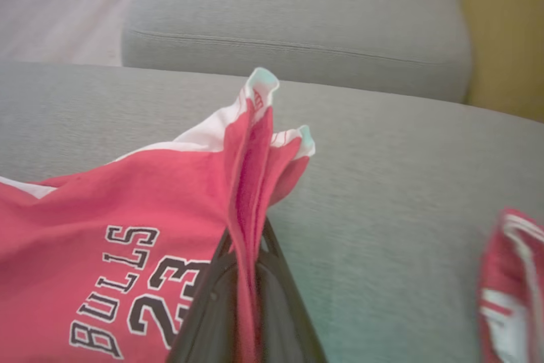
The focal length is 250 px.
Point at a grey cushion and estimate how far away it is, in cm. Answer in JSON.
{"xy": [388, 45], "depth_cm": 31.6}
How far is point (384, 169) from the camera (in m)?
0.188
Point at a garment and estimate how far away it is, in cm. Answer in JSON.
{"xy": [66, 257], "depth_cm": 15.5}
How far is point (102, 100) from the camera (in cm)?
24.3
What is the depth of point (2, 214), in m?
0.170
